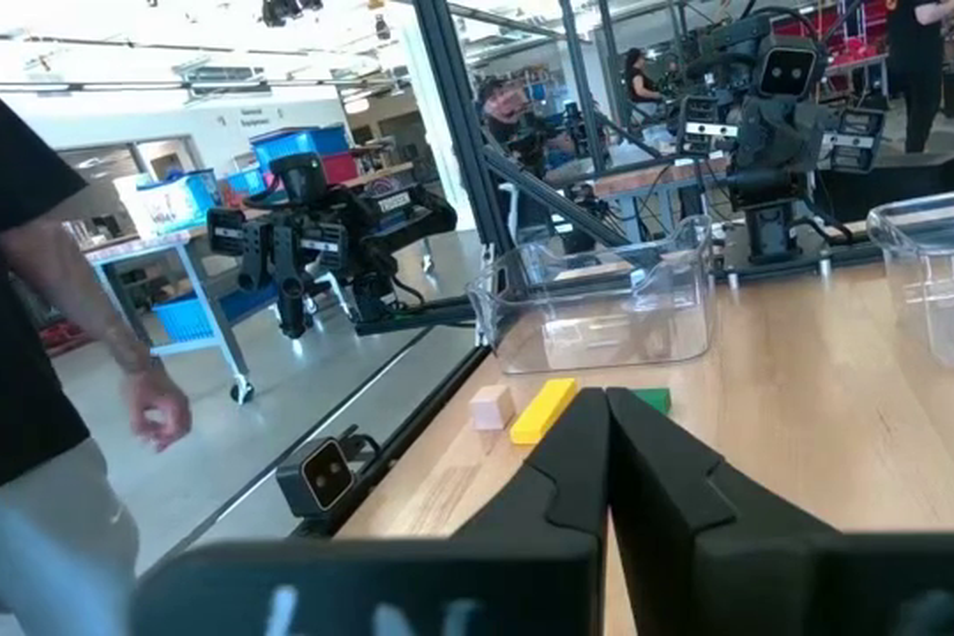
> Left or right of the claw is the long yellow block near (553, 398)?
left
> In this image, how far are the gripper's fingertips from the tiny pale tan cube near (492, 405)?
~40.2 cm
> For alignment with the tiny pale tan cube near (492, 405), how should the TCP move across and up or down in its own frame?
left by 6.8 cm, then down by 19.7 cm
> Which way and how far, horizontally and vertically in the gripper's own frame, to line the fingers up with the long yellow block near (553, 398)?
left by 1.3 cm, then down by 19.3 cm
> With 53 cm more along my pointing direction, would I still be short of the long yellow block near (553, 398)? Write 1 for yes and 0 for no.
0
